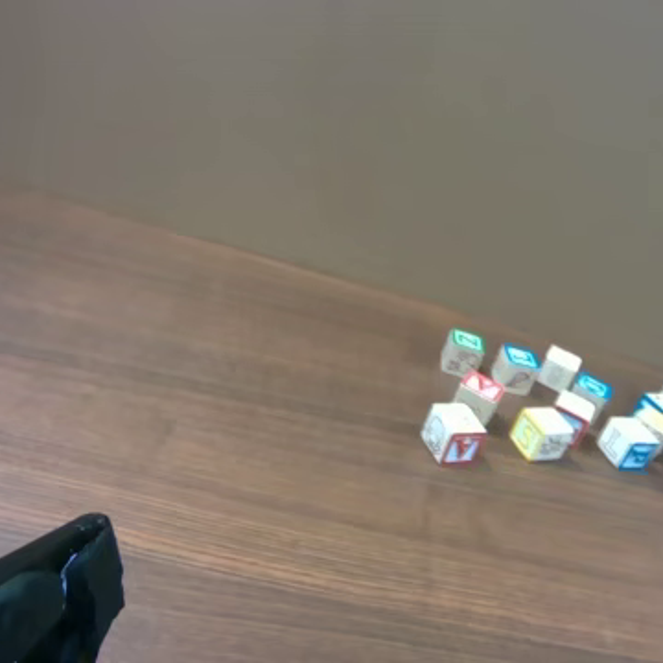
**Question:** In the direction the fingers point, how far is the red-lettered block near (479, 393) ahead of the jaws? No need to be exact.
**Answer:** 12 inches.

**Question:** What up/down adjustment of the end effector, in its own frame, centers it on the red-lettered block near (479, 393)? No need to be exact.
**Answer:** It's 7 inches down in the gripper's frame.

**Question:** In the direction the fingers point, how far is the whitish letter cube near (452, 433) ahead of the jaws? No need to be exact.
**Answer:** 10 inches.

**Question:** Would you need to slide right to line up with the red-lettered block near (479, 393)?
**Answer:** Yep.

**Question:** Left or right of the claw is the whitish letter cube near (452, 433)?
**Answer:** Right.

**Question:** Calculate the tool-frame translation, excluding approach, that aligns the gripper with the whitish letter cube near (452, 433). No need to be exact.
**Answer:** Right: 1 inch, down: 6 inches.

